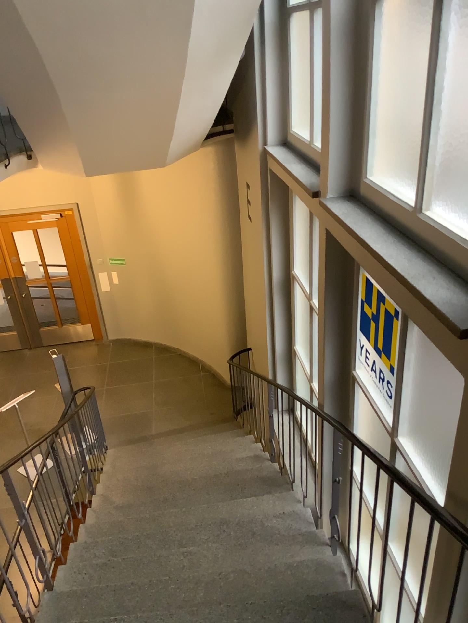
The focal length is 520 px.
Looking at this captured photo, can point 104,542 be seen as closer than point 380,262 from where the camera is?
No

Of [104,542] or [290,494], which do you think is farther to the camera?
[290,494]

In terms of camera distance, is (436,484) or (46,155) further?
(46,155)

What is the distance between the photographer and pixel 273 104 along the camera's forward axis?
4297 millimetres

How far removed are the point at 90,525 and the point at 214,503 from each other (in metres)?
0.90

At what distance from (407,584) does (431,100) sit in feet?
6.21

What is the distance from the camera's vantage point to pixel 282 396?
14.1 feet

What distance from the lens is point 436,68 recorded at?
1.94 m

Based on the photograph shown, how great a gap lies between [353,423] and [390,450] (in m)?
0.56

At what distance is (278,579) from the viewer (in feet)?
8.92

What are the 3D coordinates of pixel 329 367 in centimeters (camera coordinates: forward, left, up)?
(359, -67, -44)

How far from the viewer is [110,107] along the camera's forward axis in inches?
132

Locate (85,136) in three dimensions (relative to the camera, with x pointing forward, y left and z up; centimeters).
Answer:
(382, 109, 125)

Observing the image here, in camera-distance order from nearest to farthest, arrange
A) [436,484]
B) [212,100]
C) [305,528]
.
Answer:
[436,484] → [305,528] → [212,100]

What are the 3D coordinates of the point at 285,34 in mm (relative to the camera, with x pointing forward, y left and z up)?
(3957, -401, 2080)

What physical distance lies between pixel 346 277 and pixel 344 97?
40.8 inches

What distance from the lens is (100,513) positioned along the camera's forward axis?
389 cm

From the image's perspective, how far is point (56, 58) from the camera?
267 cm

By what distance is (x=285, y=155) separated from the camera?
4207mm

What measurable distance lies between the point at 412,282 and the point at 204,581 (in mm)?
1965

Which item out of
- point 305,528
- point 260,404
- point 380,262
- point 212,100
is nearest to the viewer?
point 380,262

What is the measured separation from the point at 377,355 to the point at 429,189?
989 millimetres

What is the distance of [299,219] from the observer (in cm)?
411
